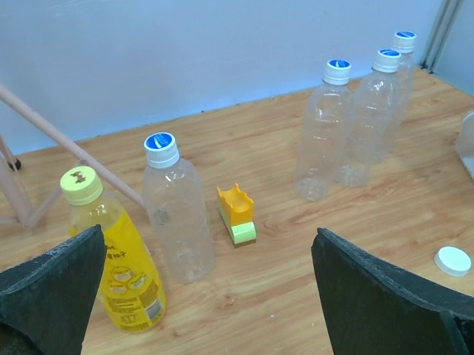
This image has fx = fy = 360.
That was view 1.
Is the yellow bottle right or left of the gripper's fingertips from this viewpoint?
left
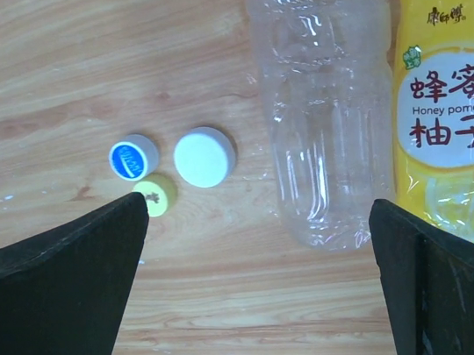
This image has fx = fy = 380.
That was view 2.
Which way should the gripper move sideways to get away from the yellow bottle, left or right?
left
